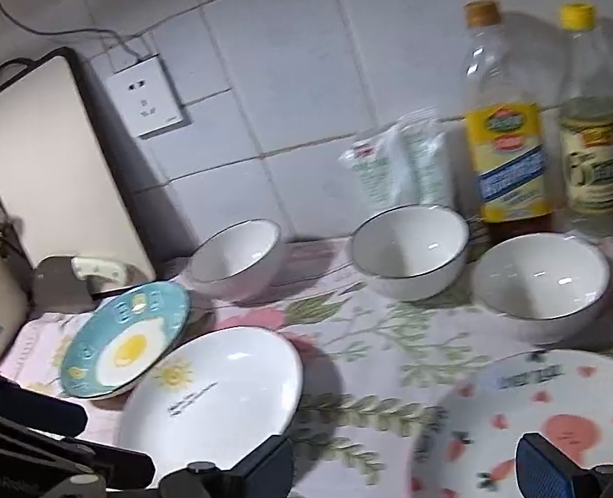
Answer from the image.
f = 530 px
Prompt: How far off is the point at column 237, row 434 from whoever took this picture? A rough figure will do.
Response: 462 millimeters, roughly.

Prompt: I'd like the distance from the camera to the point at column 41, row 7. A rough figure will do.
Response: Somewhere near 583 millimeters.

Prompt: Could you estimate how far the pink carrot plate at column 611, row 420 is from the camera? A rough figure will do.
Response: About 328 millimeters from the camera.

